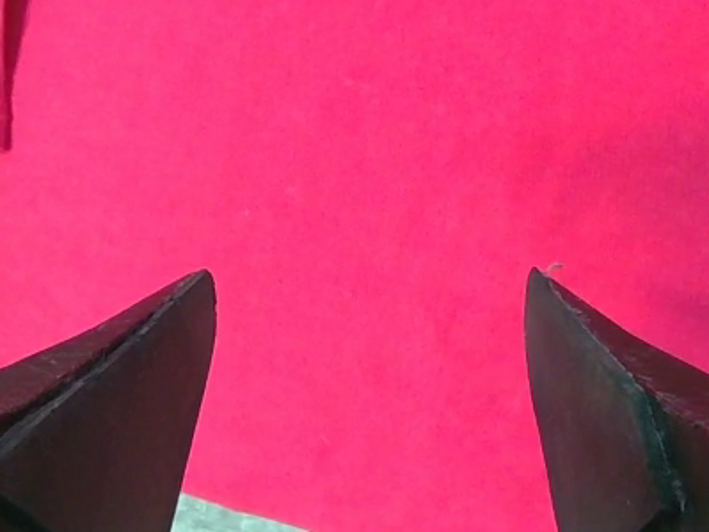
Q: Compute the depth of the surface at x=452, y=146 in camera coordinates. Answer in inches.
A: I'd say 9.5 inches.
Q: At what distance from the camera does the surface at x=231, y=232 appear in inches?
A: Maybe 10.9 inches.
Q: From where this photo was taken, how far away is the surface at x=599, y=20 in inches?
A: The depth is 8.6 inches.
Q: Quick sanity check: the surface at x=15, y=61 more than 20 inches out from the camera?
A: No.
Q: How far into the scene is the surface at x=16, y=109, counting from the camera in inches?
A: About 12.2 inches.
